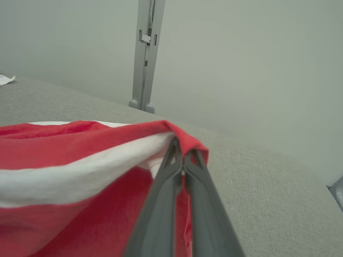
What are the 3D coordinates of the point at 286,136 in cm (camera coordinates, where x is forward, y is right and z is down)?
(69.5, 46.8, 3.4)

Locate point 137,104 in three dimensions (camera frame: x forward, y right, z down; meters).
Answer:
(0.748, -0.143, -0.100)

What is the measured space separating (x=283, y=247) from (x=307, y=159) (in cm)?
67.0

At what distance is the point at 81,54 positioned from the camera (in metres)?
0.681

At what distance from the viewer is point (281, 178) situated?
340 millimetres

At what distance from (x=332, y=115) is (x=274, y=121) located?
0.200m

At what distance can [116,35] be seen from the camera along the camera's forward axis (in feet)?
2.027

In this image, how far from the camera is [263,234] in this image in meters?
0.232

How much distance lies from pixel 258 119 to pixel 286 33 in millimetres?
305

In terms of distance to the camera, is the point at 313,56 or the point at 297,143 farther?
the point at 297,143

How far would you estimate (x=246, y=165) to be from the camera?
0.343 m

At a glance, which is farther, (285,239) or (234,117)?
(234,117)

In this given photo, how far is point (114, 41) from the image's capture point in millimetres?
630

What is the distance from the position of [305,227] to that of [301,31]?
0.543m

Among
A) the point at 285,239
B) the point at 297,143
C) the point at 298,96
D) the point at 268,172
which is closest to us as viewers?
the point at 285,239

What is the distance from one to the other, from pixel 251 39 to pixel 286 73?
16.5 centimetres

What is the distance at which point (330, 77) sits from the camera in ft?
1.813

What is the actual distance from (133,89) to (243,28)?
1.458 feet

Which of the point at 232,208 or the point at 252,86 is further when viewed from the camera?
the point at 252,86

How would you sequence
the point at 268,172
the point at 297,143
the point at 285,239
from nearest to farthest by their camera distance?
1. the point at 285,239
2. the point at 268,172
3. the point at 297,143

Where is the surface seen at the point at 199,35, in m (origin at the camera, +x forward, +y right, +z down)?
(0.566, 0.092, -0.304)

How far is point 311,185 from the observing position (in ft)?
1.146

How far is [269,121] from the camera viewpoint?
2.219 ft
